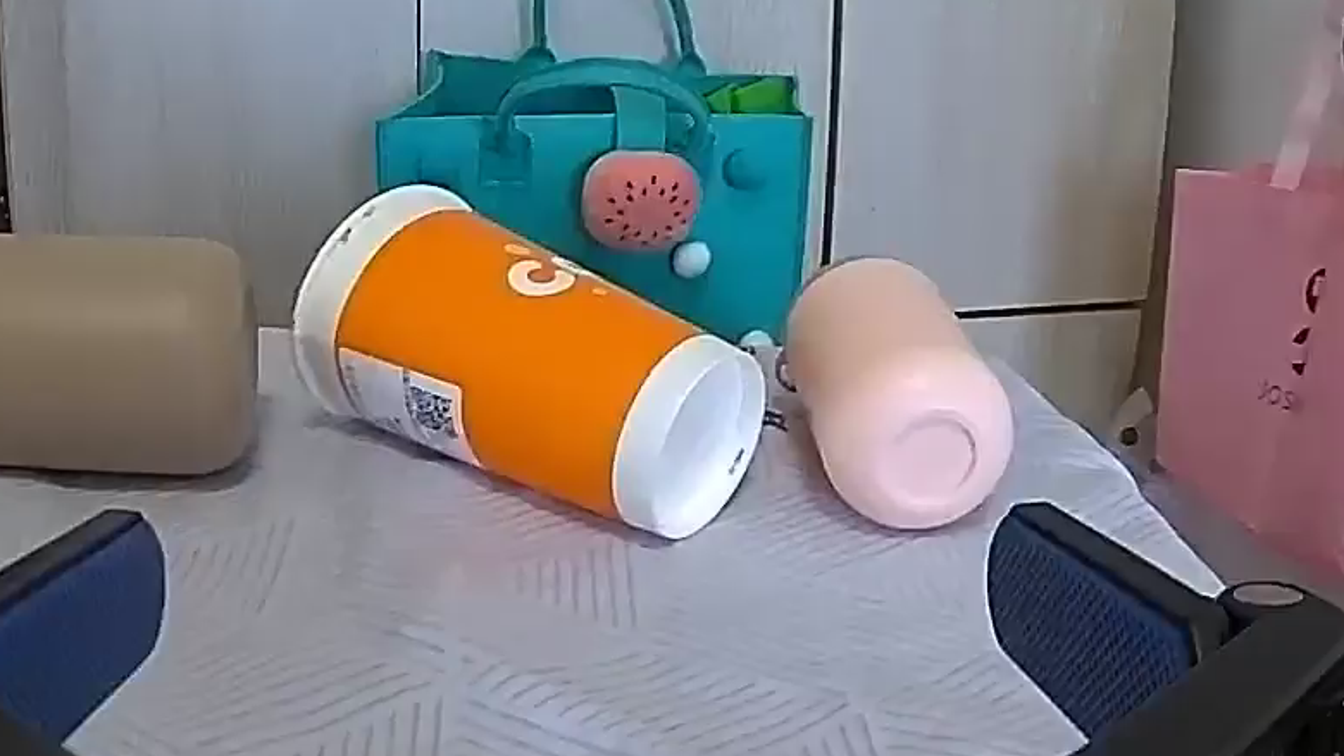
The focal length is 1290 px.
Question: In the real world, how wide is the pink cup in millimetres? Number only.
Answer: 56

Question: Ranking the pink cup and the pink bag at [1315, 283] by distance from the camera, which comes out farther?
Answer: pink bag

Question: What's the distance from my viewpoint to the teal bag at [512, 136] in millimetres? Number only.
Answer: 841

